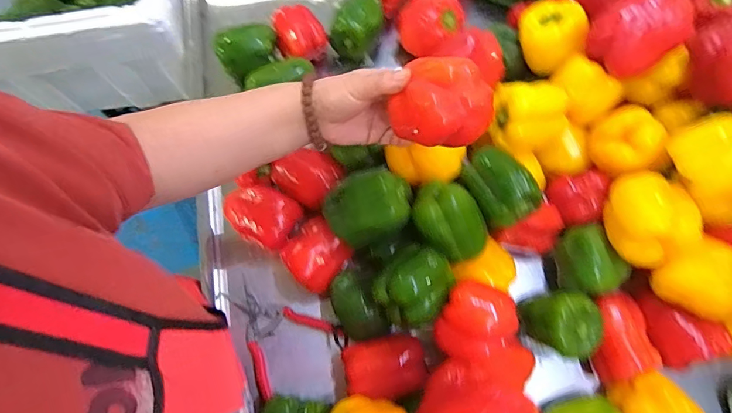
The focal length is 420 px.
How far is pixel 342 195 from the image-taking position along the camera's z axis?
486 millimetres

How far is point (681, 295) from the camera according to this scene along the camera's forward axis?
481mm

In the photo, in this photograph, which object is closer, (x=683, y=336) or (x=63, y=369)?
(x=63, y=369)

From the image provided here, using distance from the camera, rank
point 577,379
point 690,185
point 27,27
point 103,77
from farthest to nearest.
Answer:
point 103,77
point 27,27
point 577,379
point 690,185

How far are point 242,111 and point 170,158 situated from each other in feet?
0.27

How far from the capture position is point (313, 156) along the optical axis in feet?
1.89

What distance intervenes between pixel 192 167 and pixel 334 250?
0.20 metres

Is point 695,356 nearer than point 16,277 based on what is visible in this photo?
No

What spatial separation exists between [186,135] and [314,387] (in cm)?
35.5

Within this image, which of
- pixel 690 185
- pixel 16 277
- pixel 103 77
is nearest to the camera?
pixel 16 277

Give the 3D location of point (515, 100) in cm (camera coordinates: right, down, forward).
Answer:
(18.1, -12.8, 51.3)

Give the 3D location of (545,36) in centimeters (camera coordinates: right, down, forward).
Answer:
(23.8, -22.5, 56.0)

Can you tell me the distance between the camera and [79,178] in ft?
0.89

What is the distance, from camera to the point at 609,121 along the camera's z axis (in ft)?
1.72

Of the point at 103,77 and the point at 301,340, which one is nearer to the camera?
the point at 301,340

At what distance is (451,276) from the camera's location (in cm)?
46.0

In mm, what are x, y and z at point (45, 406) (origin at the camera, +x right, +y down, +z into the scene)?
(-150, 93, 198)

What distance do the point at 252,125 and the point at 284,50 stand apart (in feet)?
0.95

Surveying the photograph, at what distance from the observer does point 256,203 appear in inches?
21.97

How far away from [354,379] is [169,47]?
64.1cm

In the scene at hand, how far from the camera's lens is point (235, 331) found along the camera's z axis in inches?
22.37

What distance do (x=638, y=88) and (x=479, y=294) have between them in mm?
347

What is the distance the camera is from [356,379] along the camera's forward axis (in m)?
0.48
